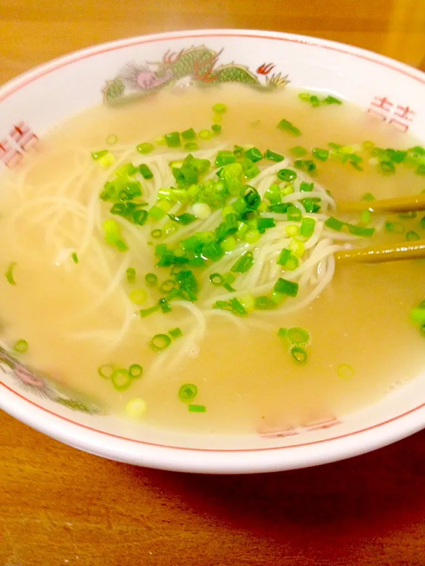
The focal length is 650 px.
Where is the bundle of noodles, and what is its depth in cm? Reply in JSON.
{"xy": [187, 235], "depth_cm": 25.5}
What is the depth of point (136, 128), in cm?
30.1
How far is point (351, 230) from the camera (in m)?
0.25
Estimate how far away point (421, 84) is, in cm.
28.2
